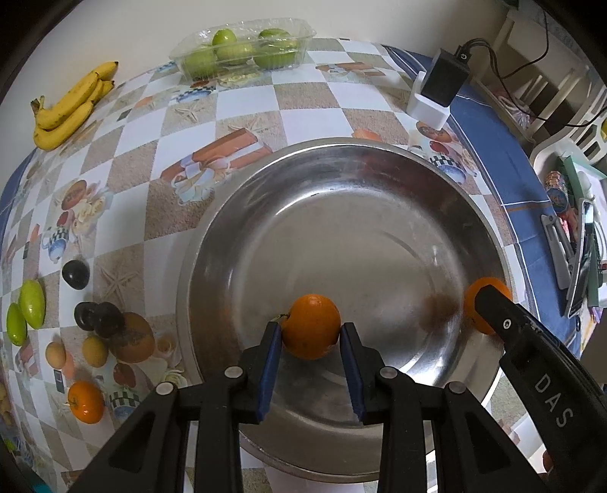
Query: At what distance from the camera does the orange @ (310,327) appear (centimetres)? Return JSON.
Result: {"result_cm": 11.7}
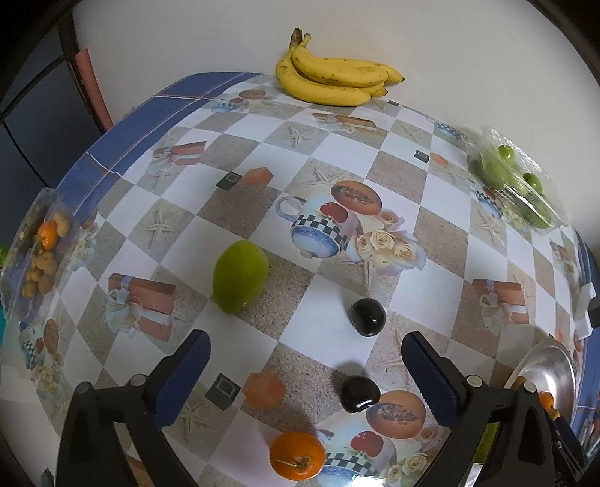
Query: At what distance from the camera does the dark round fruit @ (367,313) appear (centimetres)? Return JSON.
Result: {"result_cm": 15.3}
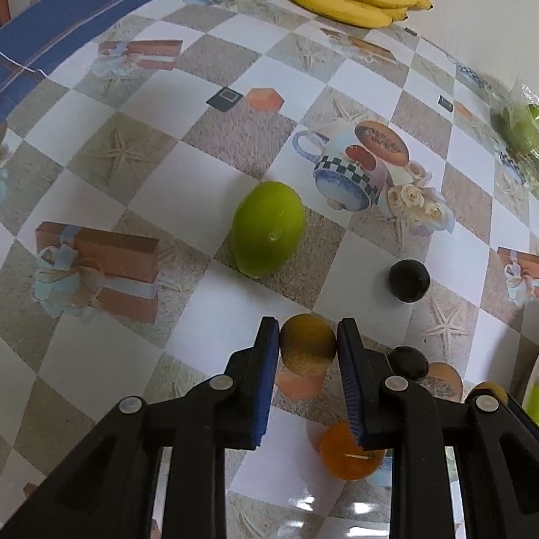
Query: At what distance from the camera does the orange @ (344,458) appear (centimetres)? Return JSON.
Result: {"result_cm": 12.7}
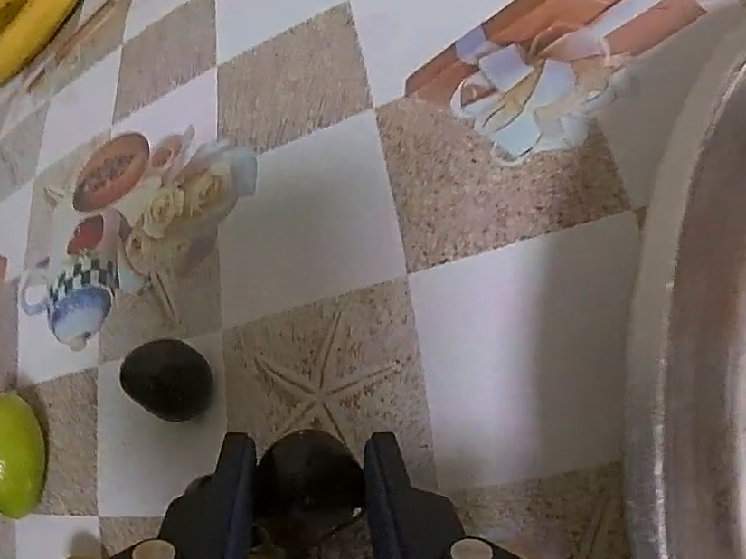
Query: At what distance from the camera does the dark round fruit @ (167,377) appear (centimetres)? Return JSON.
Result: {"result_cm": 16.7}
